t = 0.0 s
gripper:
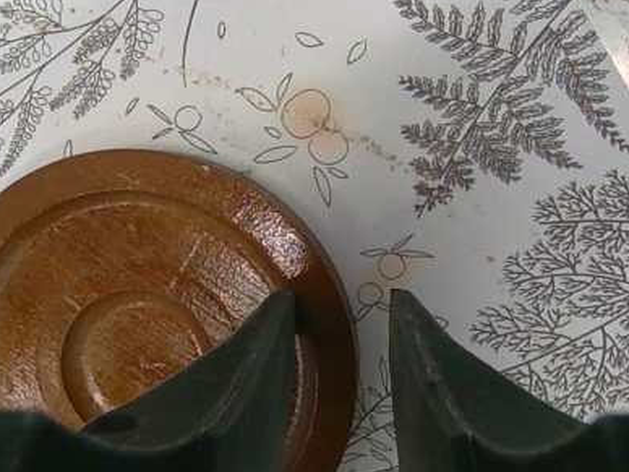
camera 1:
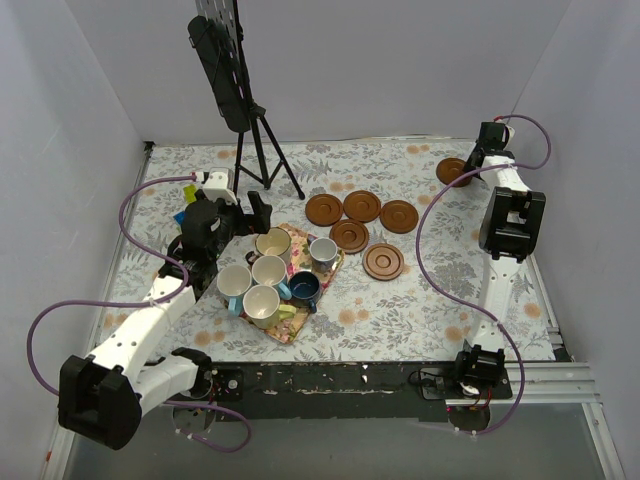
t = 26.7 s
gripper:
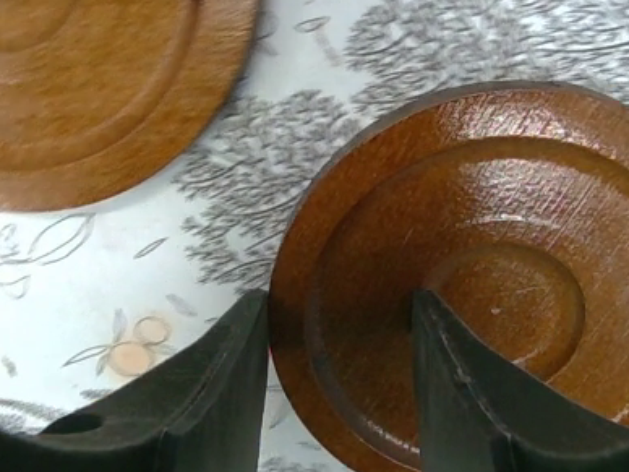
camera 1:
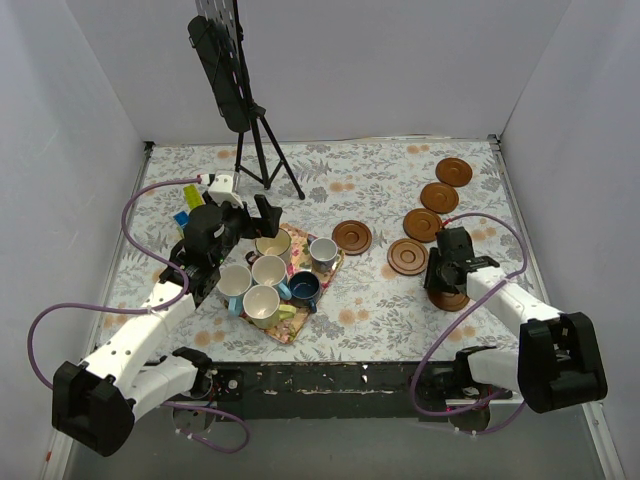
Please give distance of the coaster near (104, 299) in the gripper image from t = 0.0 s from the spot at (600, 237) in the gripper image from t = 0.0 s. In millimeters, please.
122 millimetres
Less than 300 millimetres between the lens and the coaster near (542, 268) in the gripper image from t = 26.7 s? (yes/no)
yes
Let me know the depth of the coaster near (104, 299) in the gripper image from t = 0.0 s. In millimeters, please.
159 millimetres
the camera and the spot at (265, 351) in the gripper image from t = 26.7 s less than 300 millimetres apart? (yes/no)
yes
